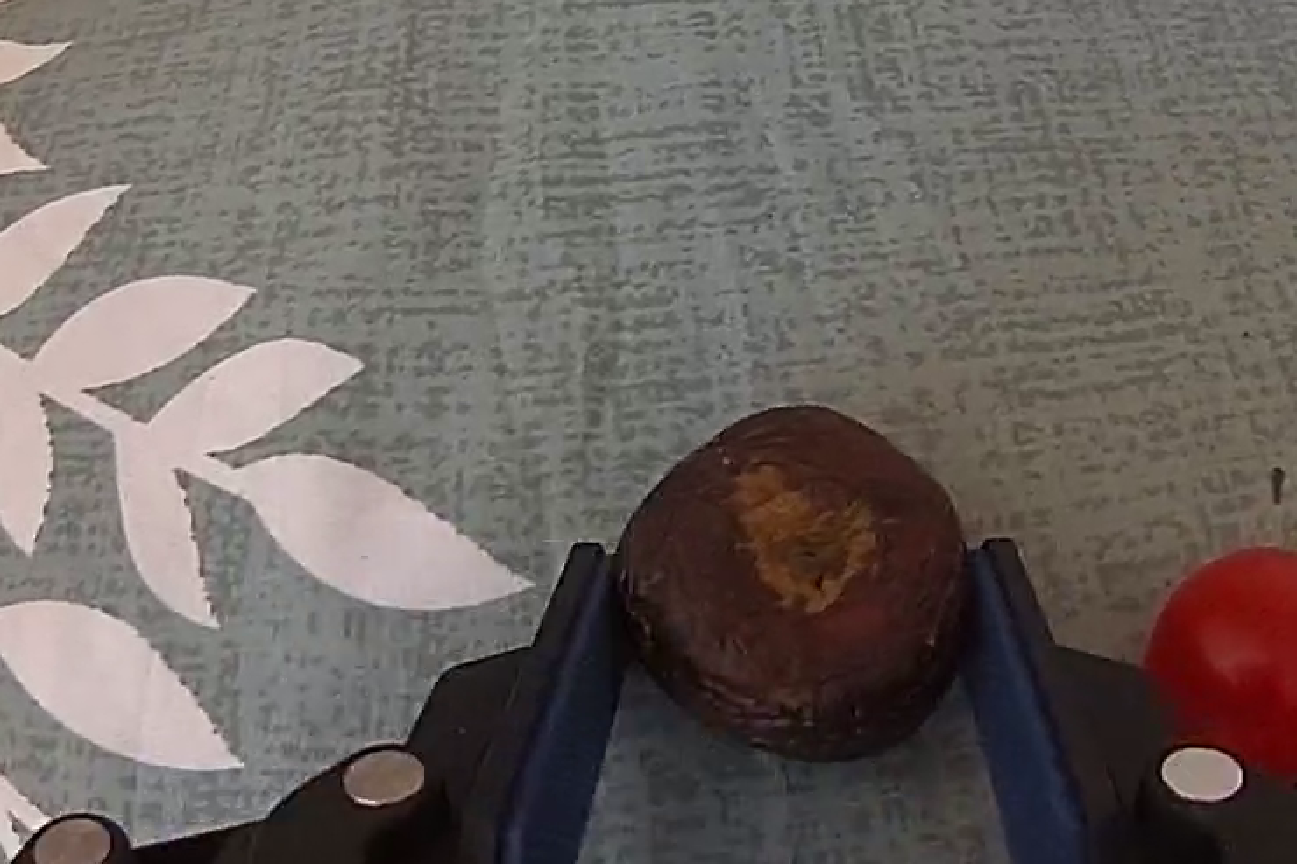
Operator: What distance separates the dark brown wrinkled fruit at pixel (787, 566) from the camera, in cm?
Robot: 10.8
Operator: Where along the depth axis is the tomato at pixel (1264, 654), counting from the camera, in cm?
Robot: 10.3
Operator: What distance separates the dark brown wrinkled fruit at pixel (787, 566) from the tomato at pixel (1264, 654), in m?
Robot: 0.052
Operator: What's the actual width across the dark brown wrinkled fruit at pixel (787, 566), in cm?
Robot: 3.8
